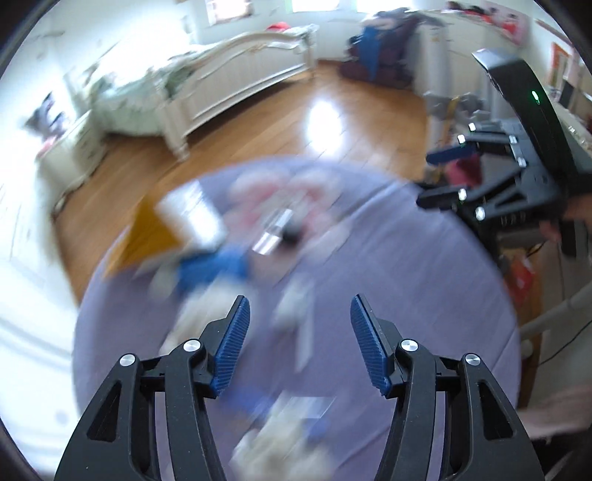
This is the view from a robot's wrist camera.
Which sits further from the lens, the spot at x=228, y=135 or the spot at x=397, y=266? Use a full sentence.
Of the spot at x=397, y=266 and the spot at x=228, y=135, the one with the larger depth is the spot at x=228, y=135.
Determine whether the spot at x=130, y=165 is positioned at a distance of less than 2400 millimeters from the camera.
Yes.
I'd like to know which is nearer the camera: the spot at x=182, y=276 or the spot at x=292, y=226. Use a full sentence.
Looking at the spot at x=182, y=276 and the spot at x=292, y=226, what sits nearer the lens is the spot at x=182, y=276.
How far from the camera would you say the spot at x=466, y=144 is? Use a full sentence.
Relative to the camera, the spot at x=466, y=144 sits at a depth of 161 millimeters.
